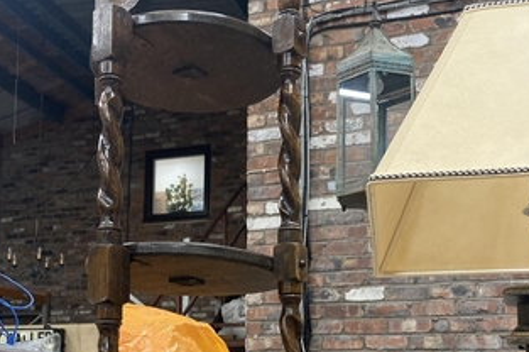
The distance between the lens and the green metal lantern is 2.4 m.
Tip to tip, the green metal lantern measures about 0.4 m.
